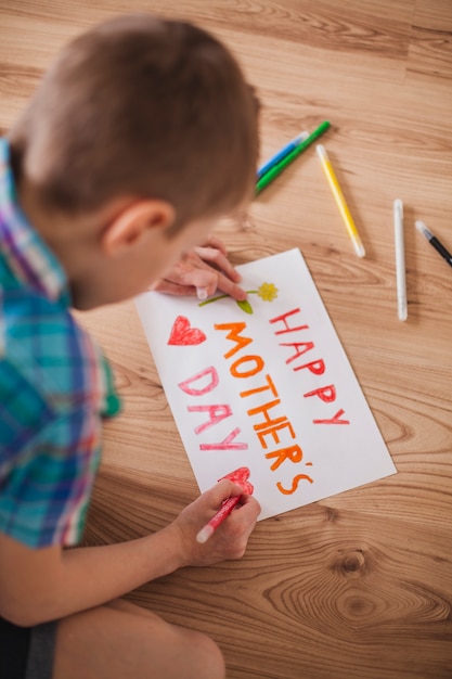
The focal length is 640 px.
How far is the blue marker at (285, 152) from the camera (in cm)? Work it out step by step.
Opposite edges: (256, 176), (307, 132)
Real size across the line of sight: about 9.1 cm
Size in the image = sqrt((307 - 256)^2 + (176 - 132)^2) = 67 px
Distance = focal length * real size / size in the image = 640 * 9.1 / 67 = 86.9 cm
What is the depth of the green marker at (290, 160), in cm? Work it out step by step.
Opposite edges: (255, 190), (329, 121)
Real size across the line of sight: about 13.8 cm
Size in the image = sqrt((329 - 255)^2 + (190 - 121)^2) = 101 px
Distance = focal length * real size / size in the image = 640 * 13.8 / 101 = 87.4 cm
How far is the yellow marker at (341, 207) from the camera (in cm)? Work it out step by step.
Opposite edges: (318, 144), (363, 257)
Real size across the line of sight: about 16.2 cm
Size in the image = sqrt((363 - 318)^2 + (257 - 144)^2) = 122 px
Distance = focal length * real size / size in the image = 640 * 16.2 / 122 = 85.0 cm
